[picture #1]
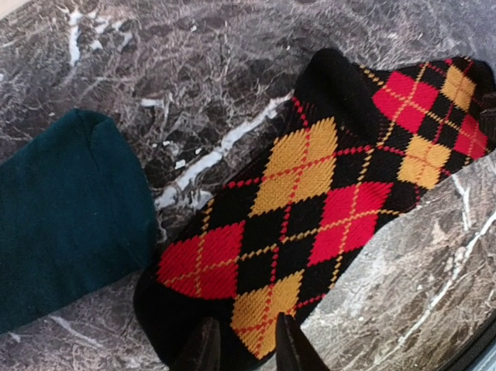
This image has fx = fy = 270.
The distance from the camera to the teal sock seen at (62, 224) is 10.5 cm.
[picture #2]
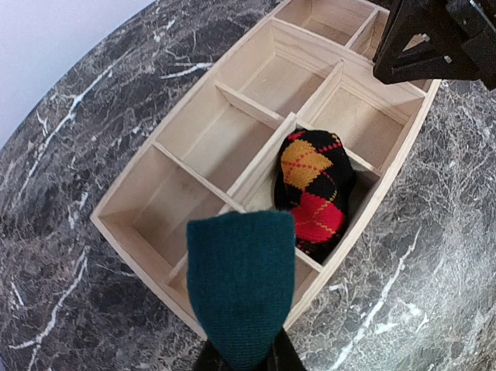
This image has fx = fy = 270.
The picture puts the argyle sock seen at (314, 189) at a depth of 16.6 cm.
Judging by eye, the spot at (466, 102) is 20.1 cm from the camera.
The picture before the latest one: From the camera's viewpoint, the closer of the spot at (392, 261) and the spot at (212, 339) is the spot at (212, 339).
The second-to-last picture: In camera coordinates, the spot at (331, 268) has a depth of 12.4 cm.
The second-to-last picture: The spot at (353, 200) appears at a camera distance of 12.5 cm.
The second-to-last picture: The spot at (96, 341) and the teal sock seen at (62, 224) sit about 6.6 cm from each other.
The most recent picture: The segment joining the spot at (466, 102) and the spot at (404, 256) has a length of 18.2 cm.
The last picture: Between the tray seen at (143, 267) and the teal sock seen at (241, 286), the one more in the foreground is the teal sock.
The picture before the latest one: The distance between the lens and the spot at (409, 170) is 12.7 cm.
